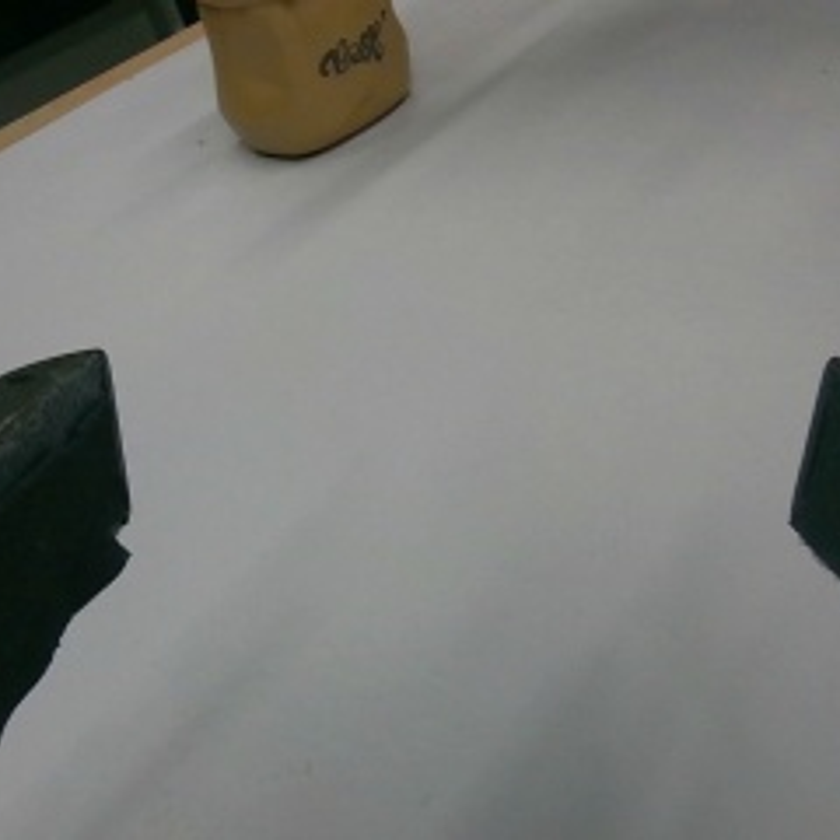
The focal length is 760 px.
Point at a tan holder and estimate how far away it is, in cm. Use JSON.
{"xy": [309, 57], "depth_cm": 28.8}
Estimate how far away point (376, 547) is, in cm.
17.2
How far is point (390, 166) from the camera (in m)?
0.297
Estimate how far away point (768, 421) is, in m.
0.173
